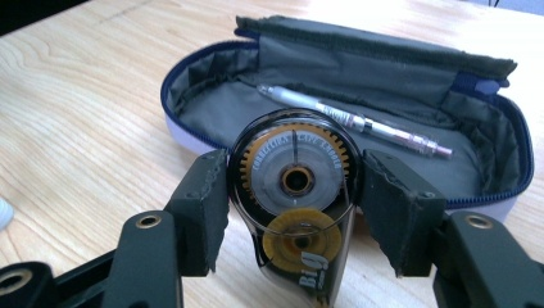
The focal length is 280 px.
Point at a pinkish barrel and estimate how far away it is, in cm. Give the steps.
Position in the image: (353, 119)
Edges: (260, 86), (451, 156)
Span in the image = sqrt((451 - 260)^2 + (156 - 86)^2) = 203 px
Physical span ≈ 14.9 cm
Depth = focal length * physical span / span in the image = 280 * 14.9 / 203 = 20.6 cm
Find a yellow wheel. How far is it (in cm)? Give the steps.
Position in the image: (289, 238)
Edges: (265, 250), (337, 226)
Span in the image = sqrt((337 - 265)^2 + (250 - 226)^2) = 76 px
Physical span ≈ 2.6 cm
Depth = focal length * physical span / span in the image = 280 * 2.6 / 76 = 9.6 cm
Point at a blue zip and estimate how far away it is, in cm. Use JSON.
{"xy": [212, 96], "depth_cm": 22.6}
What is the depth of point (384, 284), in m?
0.144
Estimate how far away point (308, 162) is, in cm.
9.0
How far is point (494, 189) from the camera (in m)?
0.152
